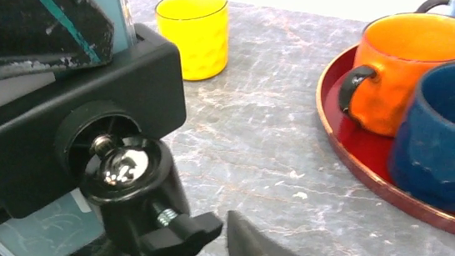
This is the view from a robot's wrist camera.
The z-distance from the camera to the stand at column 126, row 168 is nine centimetres.
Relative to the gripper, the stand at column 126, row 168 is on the left.
